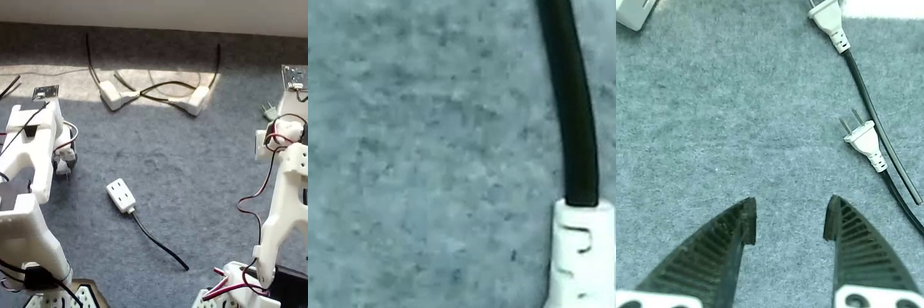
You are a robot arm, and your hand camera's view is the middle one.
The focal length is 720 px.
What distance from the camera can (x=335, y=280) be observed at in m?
0.127

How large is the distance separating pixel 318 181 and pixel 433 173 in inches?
0.73

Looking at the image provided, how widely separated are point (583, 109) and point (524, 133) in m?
0.010

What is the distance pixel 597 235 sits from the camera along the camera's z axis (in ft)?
0.380

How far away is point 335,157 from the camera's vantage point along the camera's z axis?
11.9cm

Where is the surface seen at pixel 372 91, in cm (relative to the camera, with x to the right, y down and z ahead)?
(-1.3, -0.9, 11.4)

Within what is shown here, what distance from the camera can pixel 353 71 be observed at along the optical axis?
4.47 inches

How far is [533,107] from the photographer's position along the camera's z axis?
11.1cm

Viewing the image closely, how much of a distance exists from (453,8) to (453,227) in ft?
0.116

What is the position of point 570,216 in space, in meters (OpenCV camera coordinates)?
(0.017, 0.010, 0.116)

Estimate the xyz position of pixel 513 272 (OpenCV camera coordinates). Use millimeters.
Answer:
(8, 20, 123)

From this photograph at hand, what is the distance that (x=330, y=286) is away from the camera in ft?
0.420

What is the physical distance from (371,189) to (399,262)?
0.014 metres

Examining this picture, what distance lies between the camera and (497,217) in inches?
4.69

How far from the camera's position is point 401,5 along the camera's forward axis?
109mm

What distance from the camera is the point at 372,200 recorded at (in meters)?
0.121
